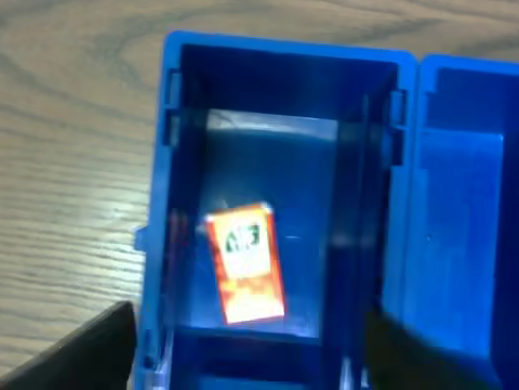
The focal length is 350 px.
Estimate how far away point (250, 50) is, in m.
0.14
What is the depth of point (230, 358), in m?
0.20
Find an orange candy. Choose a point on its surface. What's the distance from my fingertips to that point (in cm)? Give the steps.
Where the fingertips would meet: at (243, 325), depth ~ 9.6 cm
Orange candy: at (248, 278), depth ~ 17.9 cm
Forward = object depth - fingertip depth = 17.9 - 9.6 = 8.3 cm
Right of the fingertips ~ 0.3 cm
Down from the fingertips ~ 0.6 cm
Distance = sqrt(forward**2 + right**2 + down**2) = sqrt(8.3**2 + 0.3**2 + 0.6**2) = 8.3 cm
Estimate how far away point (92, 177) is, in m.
0.22
